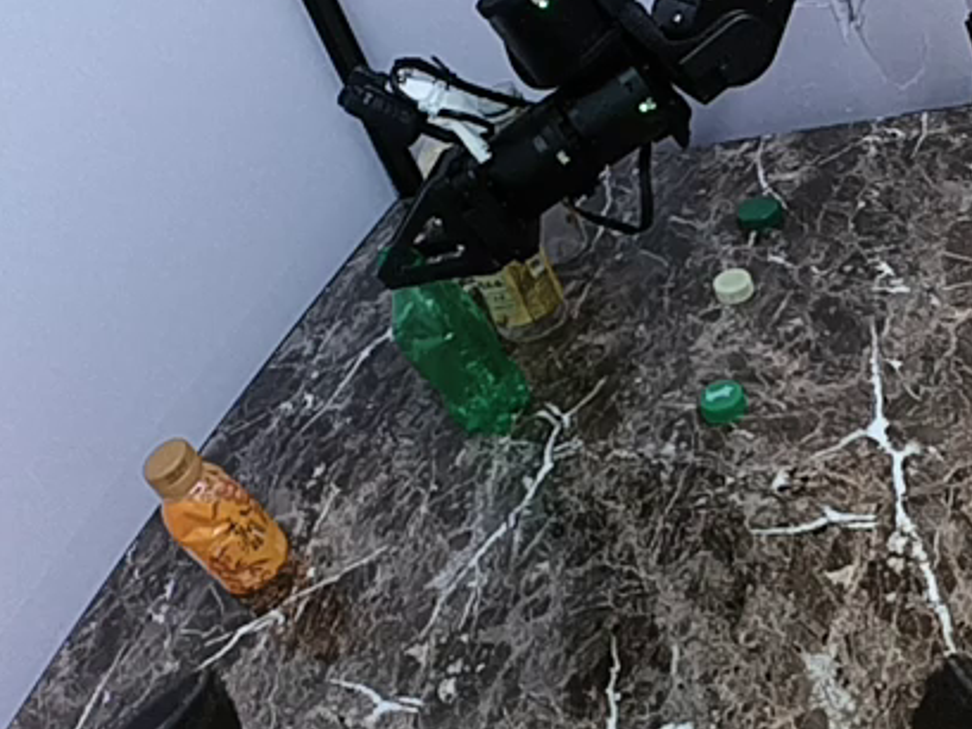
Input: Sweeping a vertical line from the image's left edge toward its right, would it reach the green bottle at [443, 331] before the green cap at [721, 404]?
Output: yes
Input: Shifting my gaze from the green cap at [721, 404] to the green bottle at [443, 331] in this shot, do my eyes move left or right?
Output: left
